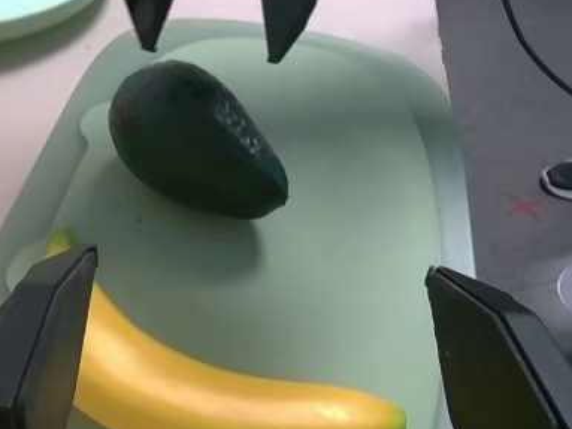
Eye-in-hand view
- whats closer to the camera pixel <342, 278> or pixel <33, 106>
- pixel <342, 278>
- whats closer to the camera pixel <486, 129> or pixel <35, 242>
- pixel <35, 242>
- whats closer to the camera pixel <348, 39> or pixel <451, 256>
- pixel <451, 256>
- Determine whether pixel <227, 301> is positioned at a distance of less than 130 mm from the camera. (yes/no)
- no
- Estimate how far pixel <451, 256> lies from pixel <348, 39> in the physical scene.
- 176 mm
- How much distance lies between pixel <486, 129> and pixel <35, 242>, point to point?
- 1448 mm
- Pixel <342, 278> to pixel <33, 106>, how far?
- 188 mm
